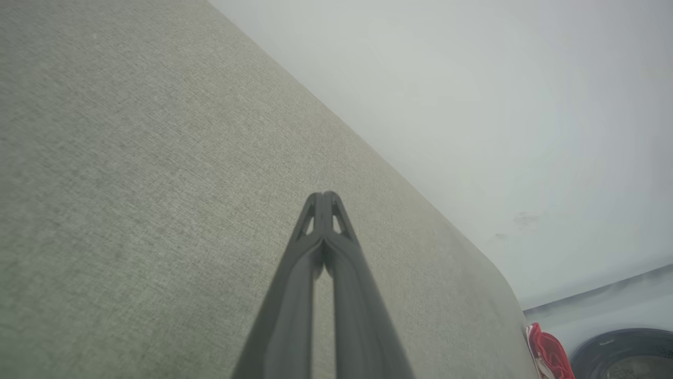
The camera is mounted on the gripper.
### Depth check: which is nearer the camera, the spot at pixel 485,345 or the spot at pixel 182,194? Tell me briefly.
Closer: the spot at pixel 182,194

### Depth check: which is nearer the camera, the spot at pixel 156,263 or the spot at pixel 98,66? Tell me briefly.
Closer: the spot at pixel 156,263

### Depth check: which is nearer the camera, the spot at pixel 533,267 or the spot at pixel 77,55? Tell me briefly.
Closer: the spot at pixel 77,55

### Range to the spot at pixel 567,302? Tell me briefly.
Estimated at 100.2 centimetres.

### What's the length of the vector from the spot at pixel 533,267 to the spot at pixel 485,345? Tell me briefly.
That's roughly 75.3 centimetres.

